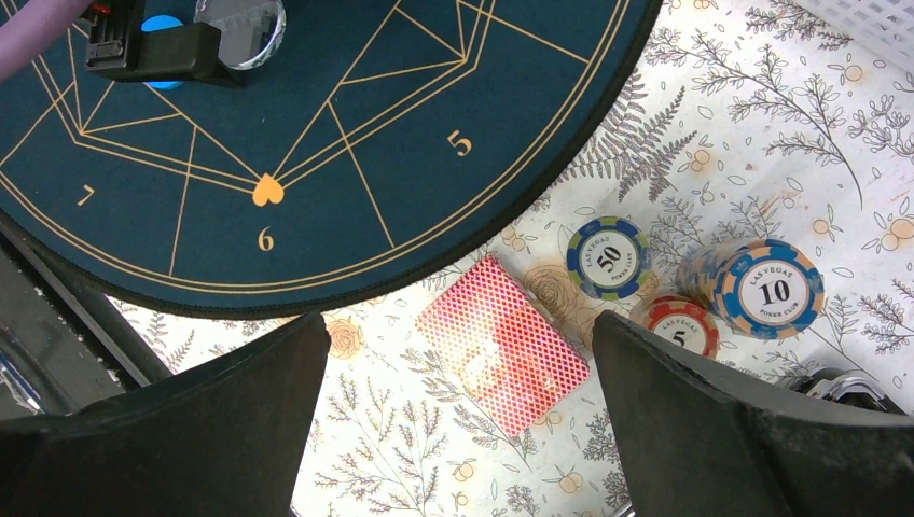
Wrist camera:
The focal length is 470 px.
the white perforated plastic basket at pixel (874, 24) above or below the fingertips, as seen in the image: above
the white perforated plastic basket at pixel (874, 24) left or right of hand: right
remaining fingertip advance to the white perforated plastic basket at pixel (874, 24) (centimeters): 18.7
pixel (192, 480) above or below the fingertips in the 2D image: below
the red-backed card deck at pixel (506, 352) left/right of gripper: right
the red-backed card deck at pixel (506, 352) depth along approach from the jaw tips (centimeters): 5.6
